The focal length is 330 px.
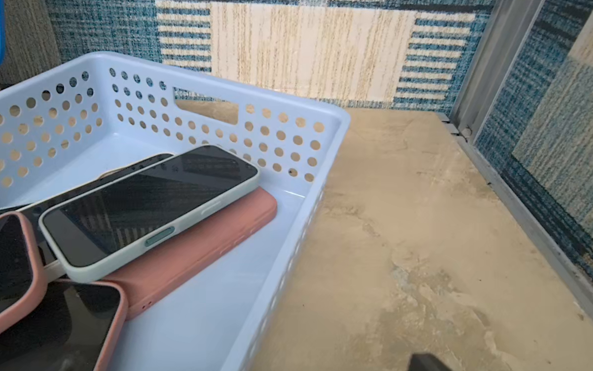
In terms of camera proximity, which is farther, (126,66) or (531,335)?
(126,66)

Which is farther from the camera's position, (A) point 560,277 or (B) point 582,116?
(B) point 582,116

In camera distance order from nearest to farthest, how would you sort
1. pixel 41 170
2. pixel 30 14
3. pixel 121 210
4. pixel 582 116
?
pixel 121 210, pixel 41 170, pixel 582 116, pixel 30 14

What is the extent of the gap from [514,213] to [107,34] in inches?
19.77

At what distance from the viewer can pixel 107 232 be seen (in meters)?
0.205

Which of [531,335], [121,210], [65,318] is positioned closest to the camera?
[65,318]

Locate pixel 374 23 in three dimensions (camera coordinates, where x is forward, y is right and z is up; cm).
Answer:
(45.1, 9.6, 19.4)

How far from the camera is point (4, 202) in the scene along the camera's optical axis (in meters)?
0.244

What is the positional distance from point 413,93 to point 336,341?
38.4 centimetres

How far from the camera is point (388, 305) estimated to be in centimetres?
24.3

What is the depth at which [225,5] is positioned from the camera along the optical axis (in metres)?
0.415

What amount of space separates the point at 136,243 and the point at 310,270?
0.412 feet

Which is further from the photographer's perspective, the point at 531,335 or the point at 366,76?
the point at 366,76

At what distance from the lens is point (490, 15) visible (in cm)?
46.4

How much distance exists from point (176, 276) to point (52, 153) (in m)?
0.178

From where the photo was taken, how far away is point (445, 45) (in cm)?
47.5

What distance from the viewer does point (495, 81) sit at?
48.3 cm

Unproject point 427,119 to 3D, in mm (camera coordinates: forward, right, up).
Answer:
(469, 166, 80)

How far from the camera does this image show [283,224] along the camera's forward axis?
0.921 feet

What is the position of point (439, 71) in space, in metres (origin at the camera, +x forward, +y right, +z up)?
(0.493, 0.190, 0.145)

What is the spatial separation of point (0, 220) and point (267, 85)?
355 mm

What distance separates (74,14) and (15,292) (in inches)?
14.86

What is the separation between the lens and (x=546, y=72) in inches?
16.19
